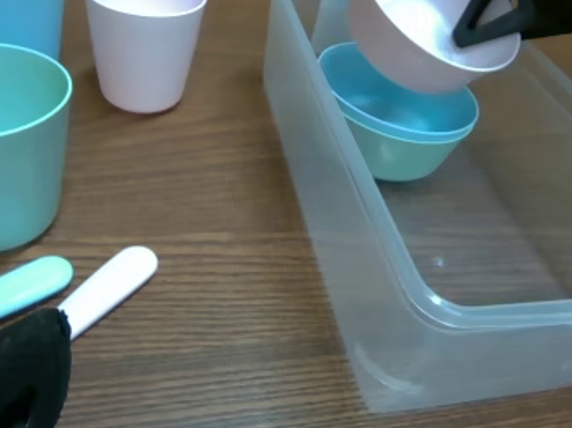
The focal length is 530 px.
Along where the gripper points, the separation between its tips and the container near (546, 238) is 23.5 cm.
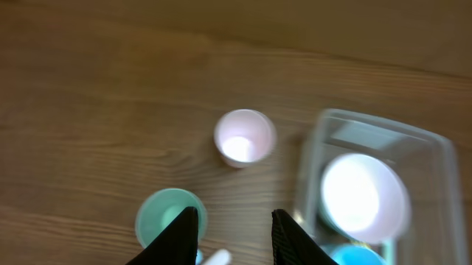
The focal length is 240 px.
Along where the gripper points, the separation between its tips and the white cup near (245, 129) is 25.8 cm.
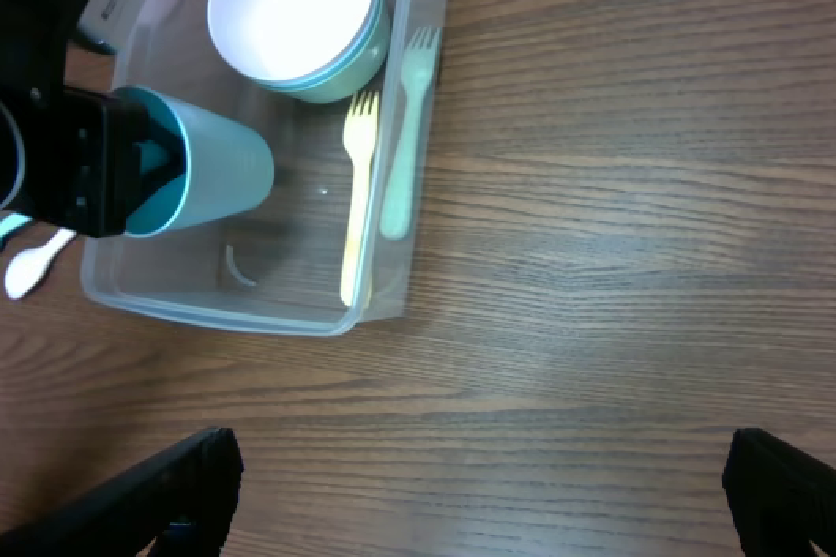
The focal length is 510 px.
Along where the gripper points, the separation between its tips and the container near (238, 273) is 28.5 cm.
